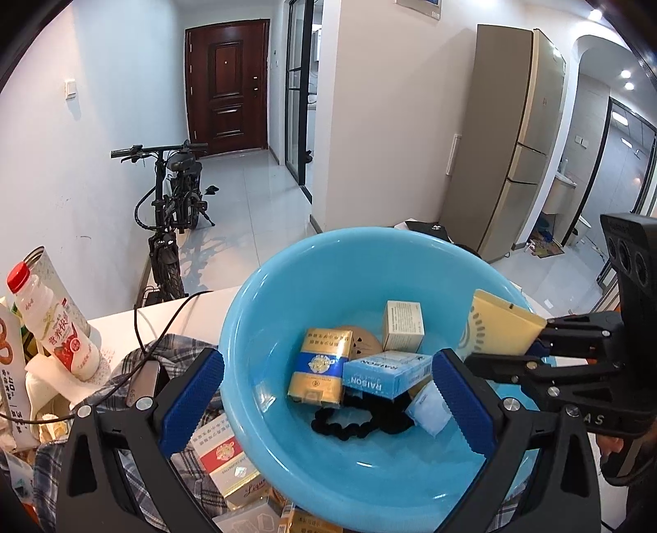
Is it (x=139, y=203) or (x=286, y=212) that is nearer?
(x=139, y=203)

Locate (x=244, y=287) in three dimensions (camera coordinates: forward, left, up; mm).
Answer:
(209, 73, -9)

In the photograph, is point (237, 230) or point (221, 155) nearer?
point (237, 230)

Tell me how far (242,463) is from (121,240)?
4.728 ft

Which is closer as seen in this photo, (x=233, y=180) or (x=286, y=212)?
(x=286, y=212)

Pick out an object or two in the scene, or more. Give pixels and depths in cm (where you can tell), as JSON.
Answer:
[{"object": "gold-and-blue box", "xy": [318, 369], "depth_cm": 24.1}, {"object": "plaid cloth", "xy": [136, 361], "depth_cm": 22.7}, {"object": "light blue box", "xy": [384, 375], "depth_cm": 20.0}, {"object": "white box", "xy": [403, 328], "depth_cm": 27.1}, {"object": "red-and-white box", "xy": [226, 463], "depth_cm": 15.8}, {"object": "red-capped drink bottle", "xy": [53, 323]}]

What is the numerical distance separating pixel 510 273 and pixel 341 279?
1956 mm

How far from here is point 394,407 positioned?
213mm

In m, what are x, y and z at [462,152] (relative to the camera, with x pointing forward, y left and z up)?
(1.415, -0.924, 0.866)

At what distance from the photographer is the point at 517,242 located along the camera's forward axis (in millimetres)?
1821

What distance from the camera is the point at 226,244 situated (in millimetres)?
1673

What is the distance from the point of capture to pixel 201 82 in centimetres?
238.4

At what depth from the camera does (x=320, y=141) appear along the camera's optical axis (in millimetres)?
1371

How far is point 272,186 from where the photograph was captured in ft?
8.005

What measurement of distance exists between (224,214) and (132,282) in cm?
104.0

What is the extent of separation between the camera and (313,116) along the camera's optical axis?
2046 millimetres

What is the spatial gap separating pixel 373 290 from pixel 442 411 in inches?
6.69

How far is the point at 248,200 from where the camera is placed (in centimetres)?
218.1
